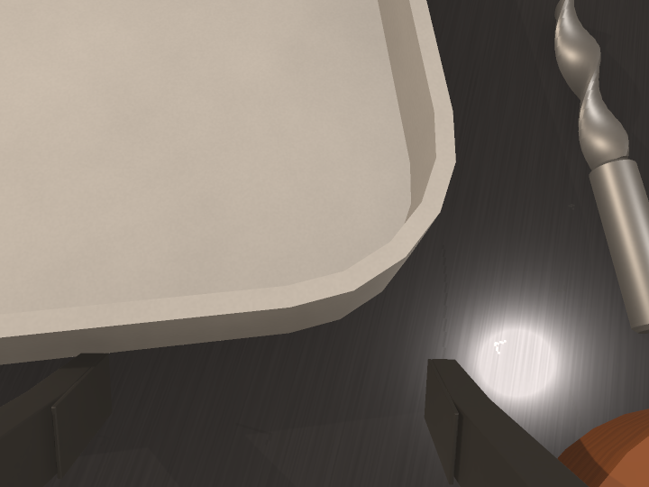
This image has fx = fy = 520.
From where the camera sits, does pixel (389, 368) lie nearer than pixel (450, 87)?
Answer:
yes
Let me know the depth of pixel (464, 173). (in mm) No need to be exact.
Answer:
About 148 millimeters from the camera.
What is the depth value of pixel (533, 136) in mm? No need to be exact.
Answer:
Approximately 154 millimeters.
Range to pixel (85, 38) in mm? No need to be exact.
Answer:
Looks like 151 millimeters.
Give me the range from the camera to pixel (591, 114). (in mm) No need to be exact.
Answer:
About 147 millimeters.
Work out how far pixel (335, 77) is from the camera's viewpoint. (in mm) No need to be exact.
Answer:
Looks like 152 millimeters.
